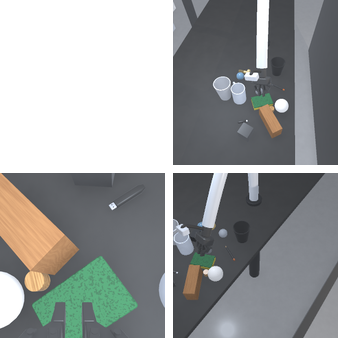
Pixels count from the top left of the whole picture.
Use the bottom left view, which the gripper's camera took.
the sponge at (87, 289)–the block at (20, 223) distance = 3.9 in.
the cylinder at (36, 281) depth value = 7.7 in.
distance from the cylinder at (36, 281) to the spot at pixel (69, 248) = 2.2 in.
sensor-to-block at (20, 223) distance = 6.4 in.
depth at the sponge at (87, 289) = 7.1 in.
